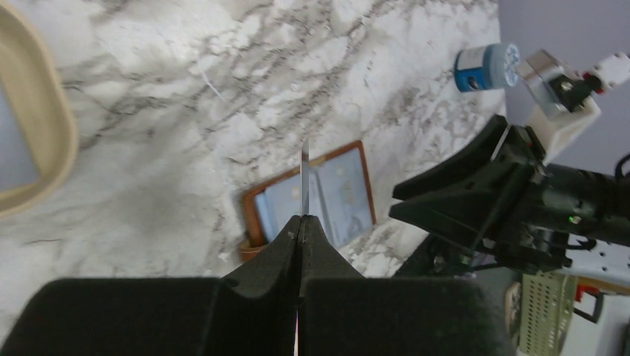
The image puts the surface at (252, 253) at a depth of 26 cm.
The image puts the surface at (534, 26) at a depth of 57 cm.
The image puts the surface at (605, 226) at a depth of 26 cm.
